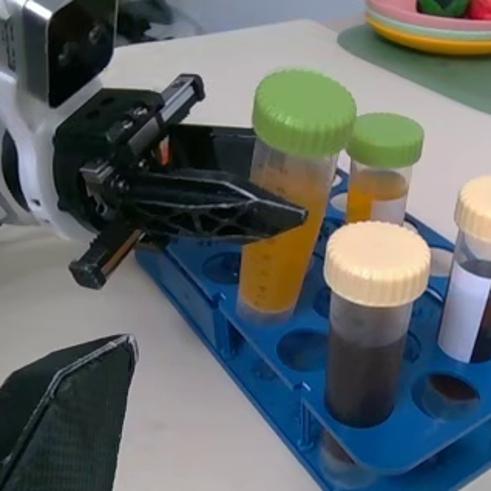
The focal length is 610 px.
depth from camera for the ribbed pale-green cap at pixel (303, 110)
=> 215 millimeters, roughly.
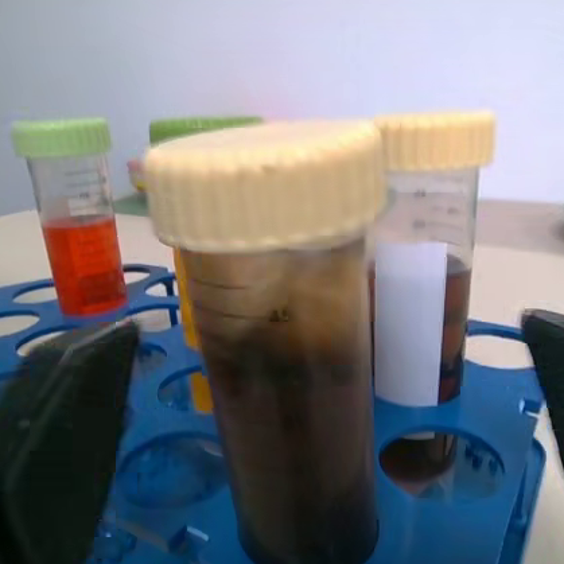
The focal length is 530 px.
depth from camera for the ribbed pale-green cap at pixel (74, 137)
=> 193 millimeters, roughly.
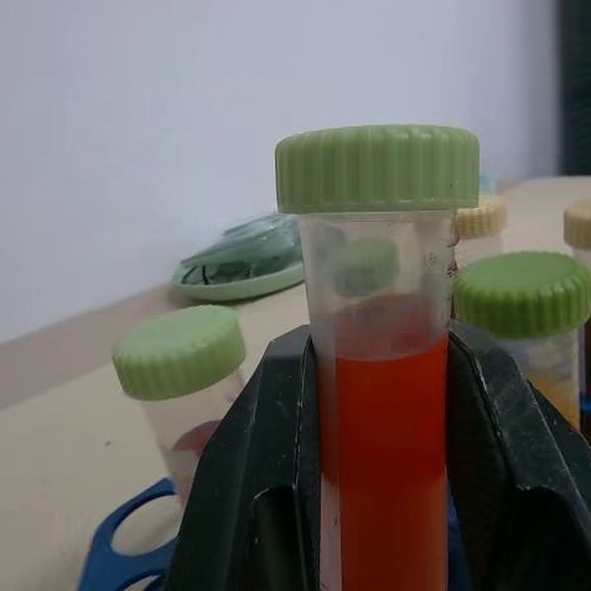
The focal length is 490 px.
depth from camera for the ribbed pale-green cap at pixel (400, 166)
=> 67 millimeters, roughly.
